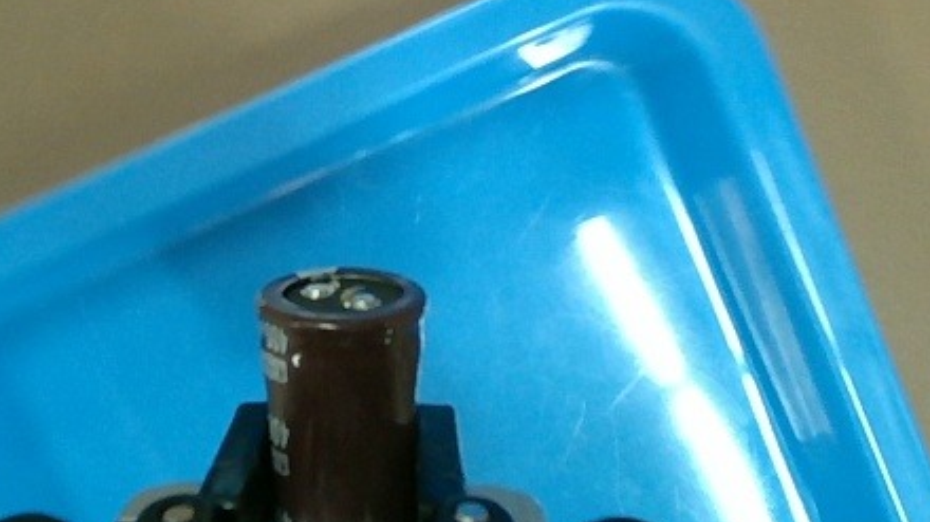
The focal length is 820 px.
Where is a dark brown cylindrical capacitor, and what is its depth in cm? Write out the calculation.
Position in the image: (339, 326)
Edges: (273, 459), (415, 459)
Size in pixels = 415 - 273 = 142 px
Physical size ≈ 2.4 cm
Depth = focal length × physical size / size in pixels = 820 × 2.4 / 142 = 13.9 cm
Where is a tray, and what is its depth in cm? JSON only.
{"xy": [573, 153], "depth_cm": 22.1}
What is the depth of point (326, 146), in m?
0.200
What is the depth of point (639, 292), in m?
0.225
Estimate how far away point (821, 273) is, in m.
0.192
